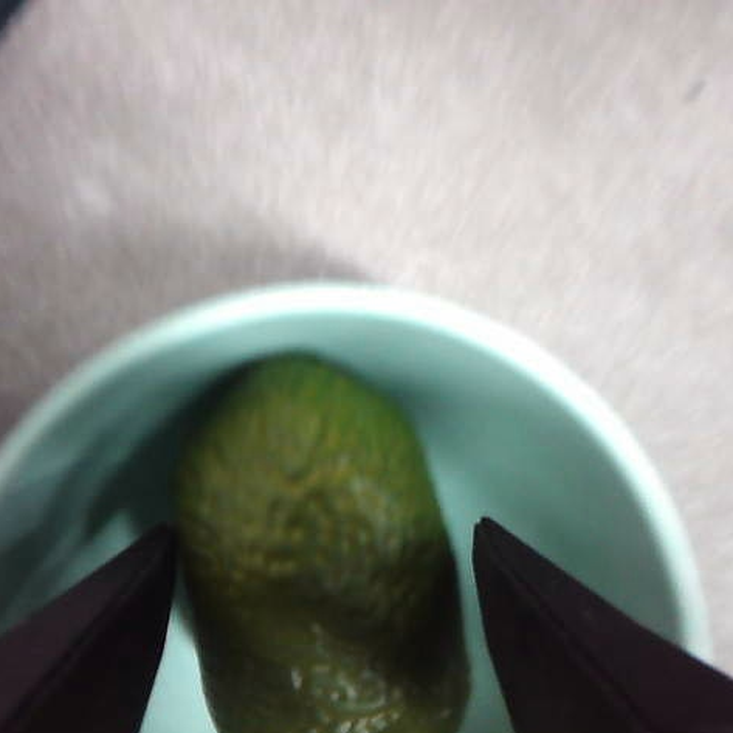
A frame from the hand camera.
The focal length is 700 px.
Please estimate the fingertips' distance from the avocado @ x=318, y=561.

approximately 1.7 cm

